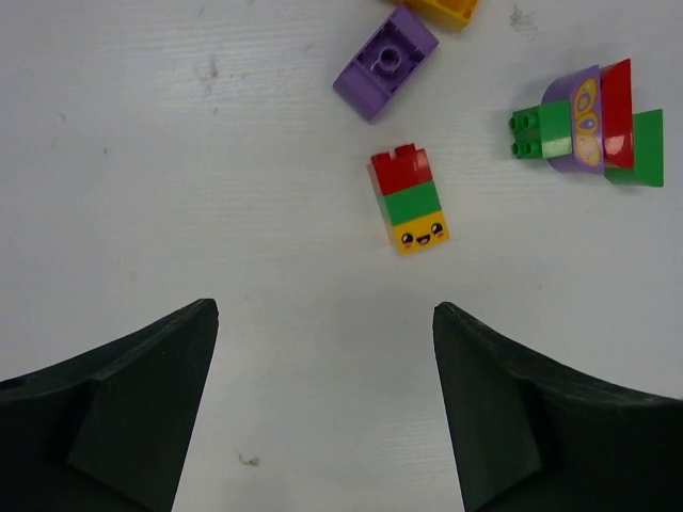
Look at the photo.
If a spotlight crossed the photo starting at the right edge, would it light the green brick at column 541, row 128 after or before lighting the centre? Answer: before
Which one, the purple brick at column 401, row 45 or the green brick at column 541, row 128, is not the leftmost of the two? Answer: the green brick
If you crop this photo a little at a time from the top edge, which of the purple brick at column 401, row 45 or the green brick at column 541, row 128 gets cut off first? Answer: the purple brick
